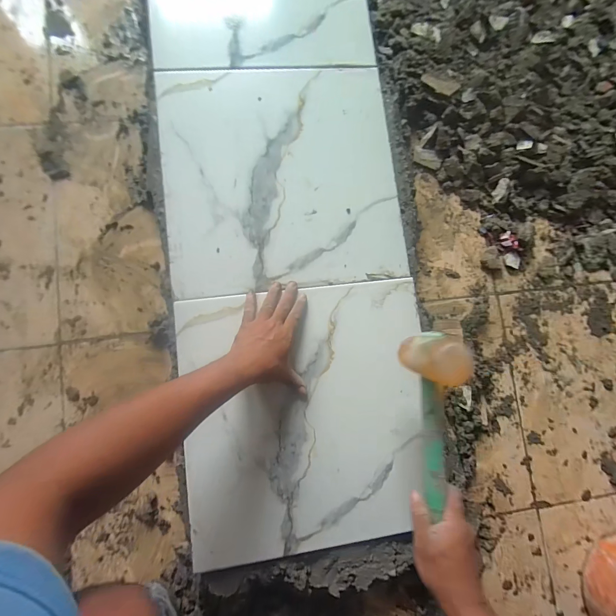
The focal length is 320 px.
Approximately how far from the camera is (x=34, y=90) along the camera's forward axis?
1.947 ft

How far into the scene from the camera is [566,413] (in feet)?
2.03

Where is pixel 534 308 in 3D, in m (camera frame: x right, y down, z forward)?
(0.450, 0.000, 0.640)

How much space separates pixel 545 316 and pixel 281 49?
0.72m

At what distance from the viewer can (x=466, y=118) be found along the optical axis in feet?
2.14

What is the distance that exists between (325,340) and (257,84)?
1.523 ft

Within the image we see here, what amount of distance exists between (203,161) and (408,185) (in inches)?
14.28

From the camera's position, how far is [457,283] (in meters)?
0.63

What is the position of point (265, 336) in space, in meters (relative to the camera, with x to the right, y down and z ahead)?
(-0.060, 0.040, 0.461)

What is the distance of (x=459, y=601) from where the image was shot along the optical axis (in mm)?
351

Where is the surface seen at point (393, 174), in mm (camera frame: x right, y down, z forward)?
(153, -241, 580)

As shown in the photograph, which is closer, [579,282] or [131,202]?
[131,202]

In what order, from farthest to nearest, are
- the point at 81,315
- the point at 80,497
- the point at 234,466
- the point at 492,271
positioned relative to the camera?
the point at 492,271 → the point at 81,315 → the point at 234,466 → the point at 80,497

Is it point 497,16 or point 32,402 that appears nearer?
point 32,402

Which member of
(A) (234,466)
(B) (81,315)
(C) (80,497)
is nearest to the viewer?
(C) (80,497)

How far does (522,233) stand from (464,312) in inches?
7.48

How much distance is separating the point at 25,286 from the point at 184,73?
1.497 feet

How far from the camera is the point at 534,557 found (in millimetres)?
584

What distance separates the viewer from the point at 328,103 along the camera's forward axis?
1.896 feet

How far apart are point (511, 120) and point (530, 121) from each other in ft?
0.11

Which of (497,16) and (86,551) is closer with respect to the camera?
(86,551)

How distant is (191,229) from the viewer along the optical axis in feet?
1.72

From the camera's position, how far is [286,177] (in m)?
0.55
